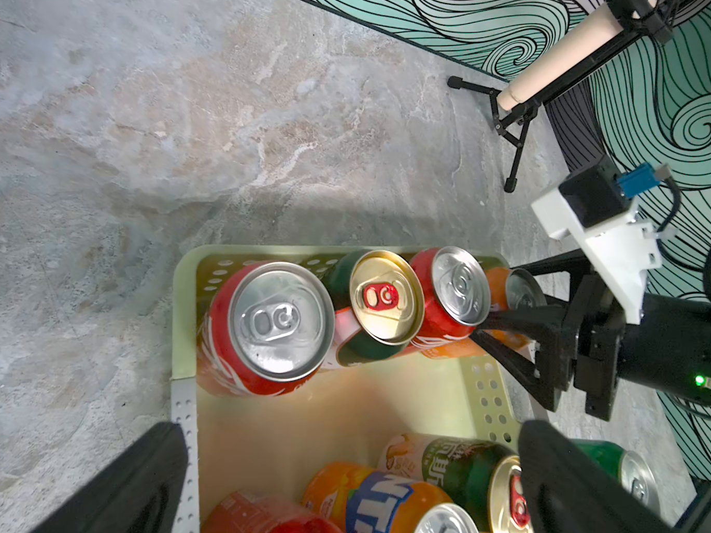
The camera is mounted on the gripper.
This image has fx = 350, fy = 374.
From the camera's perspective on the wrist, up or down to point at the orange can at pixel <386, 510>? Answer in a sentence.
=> From the wrist cam's viewpoint, getting the tool on the orange can at pixel <386, 510> means going down.
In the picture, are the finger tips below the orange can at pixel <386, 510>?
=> No.
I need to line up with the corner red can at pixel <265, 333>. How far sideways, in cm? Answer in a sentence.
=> The lateral offset of the corner red can at pixel <265, 333> from the gripper fingertips is 4.0 centimetres left.
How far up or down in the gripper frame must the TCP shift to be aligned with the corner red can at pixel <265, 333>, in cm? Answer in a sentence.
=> The gripper's vertical error to the corner red can at pixel <265, 333>, expressed in its own frame, is 2.3 centimetres down.
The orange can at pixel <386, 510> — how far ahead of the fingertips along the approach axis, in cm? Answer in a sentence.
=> In the pointing direction, the distance still to close between the jaws and the orange can at pixel <386, 510> is 3.9 centimetres.
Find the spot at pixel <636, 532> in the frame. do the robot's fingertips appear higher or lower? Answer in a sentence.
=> In the frame, the robot's fingertips appear higher than the spot at pixel <636, 532>.
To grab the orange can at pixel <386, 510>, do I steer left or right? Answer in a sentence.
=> Relative to the end effector, the orange can at pixel <386, 510> falls on the right.
